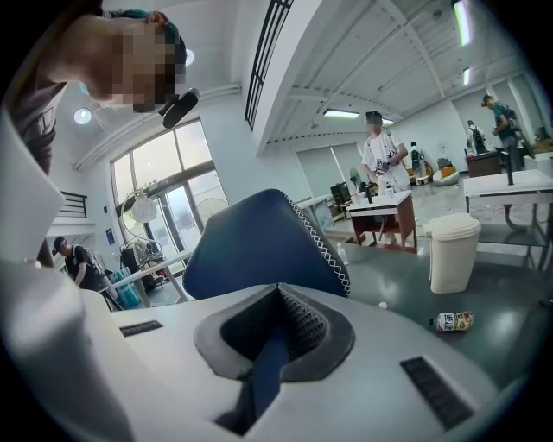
what is distance of the point at column 341, row 283 to the camera
Round it. Answer: I'd estimate 17cm.
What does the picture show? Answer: A fisheye view of a bright room with several people, tables, a pale bin and a dark blue object with white stitching close to the camera.
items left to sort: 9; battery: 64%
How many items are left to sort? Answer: There are 9 items left to sort.
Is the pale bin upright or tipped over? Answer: Upright
Distance of the point at column 193, row 260 from the lens? Round it. Answer: It's roughly 35cm from the lens.
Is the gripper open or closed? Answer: Not clear from this view
